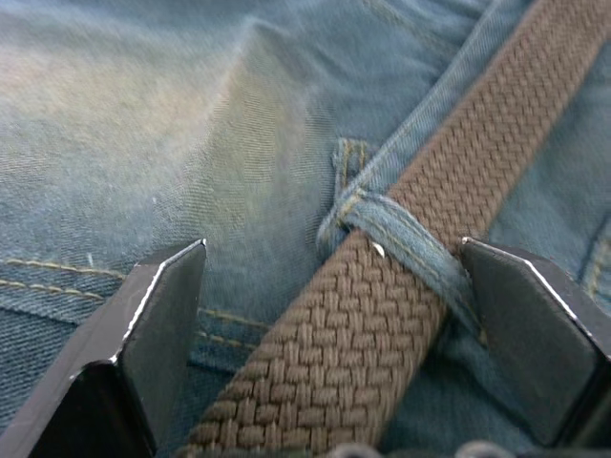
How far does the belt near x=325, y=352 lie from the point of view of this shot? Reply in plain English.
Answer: Close to 7.4 centimeters.
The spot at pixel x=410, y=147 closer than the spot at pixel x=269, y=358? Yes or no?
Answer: no
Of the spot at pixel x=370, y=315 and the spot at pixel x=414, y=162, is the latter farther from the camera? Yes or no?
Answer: yes
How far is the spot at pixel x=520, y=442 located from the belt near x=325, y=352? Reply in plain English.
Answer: 4.7 centimeters
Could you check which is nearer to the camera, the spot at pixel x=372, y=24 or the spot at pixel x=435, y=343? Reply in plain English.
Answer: That would be the spot at pixel x=435, y=343.
